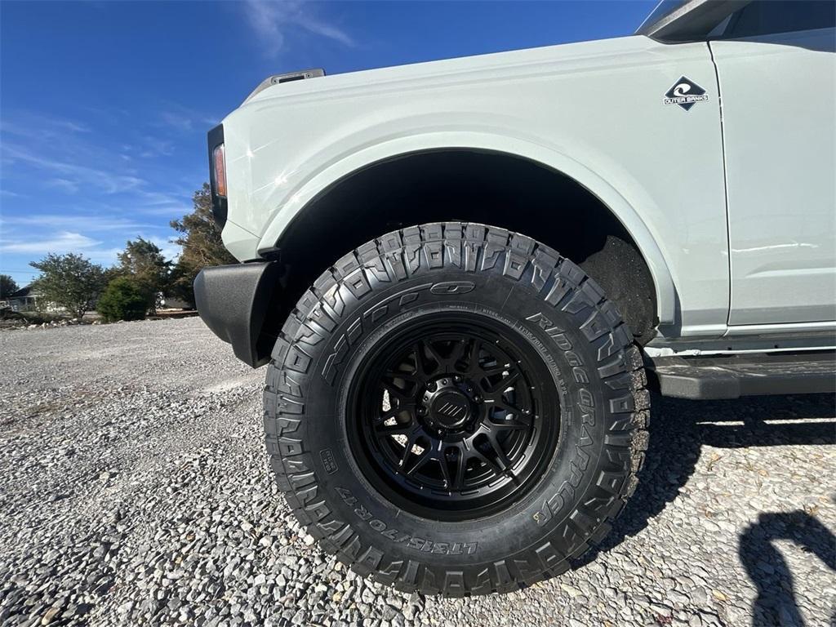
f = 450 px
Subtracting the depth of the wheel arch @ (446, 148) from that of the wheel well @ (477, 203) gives 28.7 cm.
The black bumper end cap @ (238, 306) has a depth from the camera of 105.7 cm.
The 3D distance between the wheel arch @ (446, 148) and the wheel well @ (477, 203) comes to 31.1 cm.
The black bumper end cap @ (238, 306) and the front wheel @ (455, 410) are 55.9 cm apart.
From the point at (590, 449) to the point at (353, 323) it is 56.4 cm.
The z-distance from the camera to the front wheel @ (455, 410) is 102.9 cm.
